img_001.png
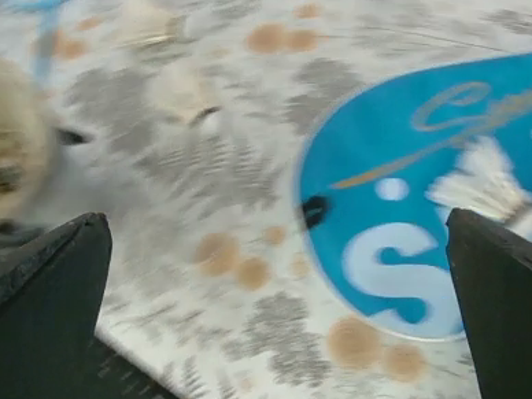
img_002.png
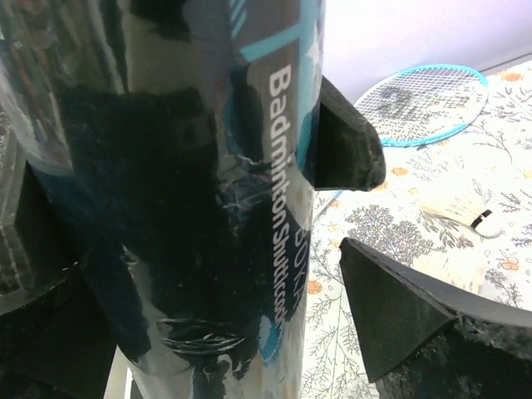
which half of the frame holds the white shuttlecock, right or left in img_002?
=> right
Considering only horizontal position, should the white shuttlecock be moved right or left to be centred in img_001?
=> right
